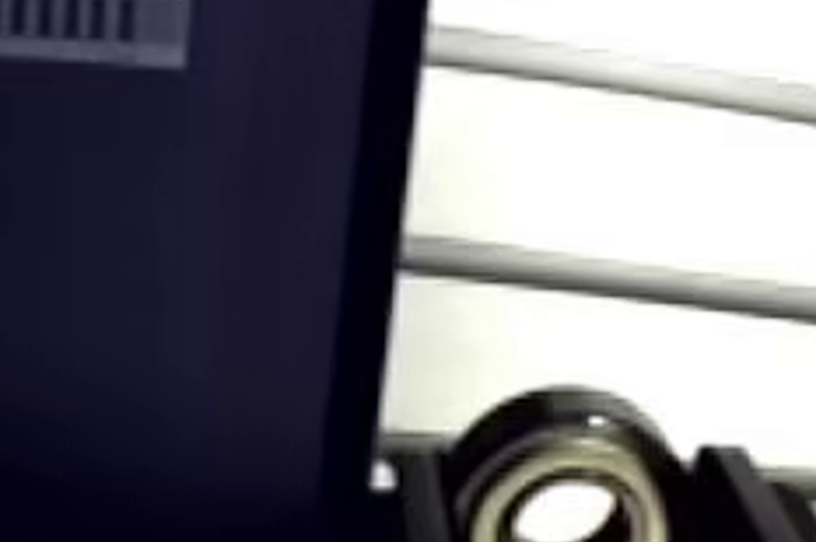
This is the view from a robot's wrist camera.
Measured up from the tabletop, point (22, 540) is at 2.1 cm.
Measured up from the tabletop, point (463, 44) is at 0.0 cm.
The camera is 30.4 cm above the tabletop.
